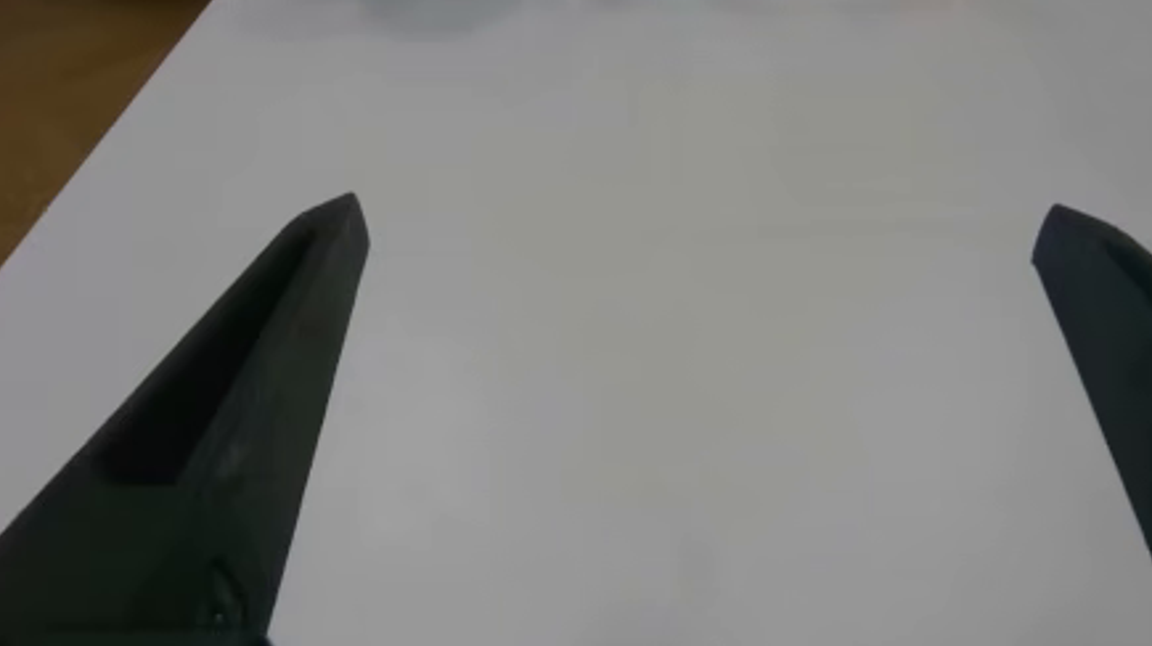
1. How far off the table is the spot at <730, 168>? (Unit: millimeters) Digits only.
0
